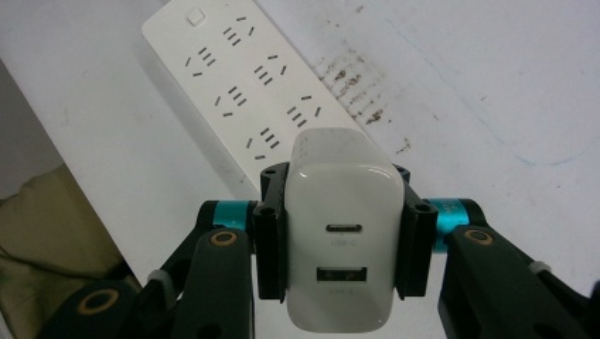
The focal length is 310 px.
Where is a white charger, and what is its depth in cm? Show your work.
Pixel: (344, 184)
Opposite edges: (287, 230), (398, 230)
Span in the image = 398 - 287 = 111 px
Actual span ≈ 2.9 cm
Distance from the camera = focal length × actual span / span in the image = 310 × 2.9 / 111 = 8.1 cm
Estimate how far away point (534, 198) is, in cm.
22.5
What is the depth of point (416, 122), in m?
0.242
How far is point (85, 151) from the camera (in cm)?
27.5
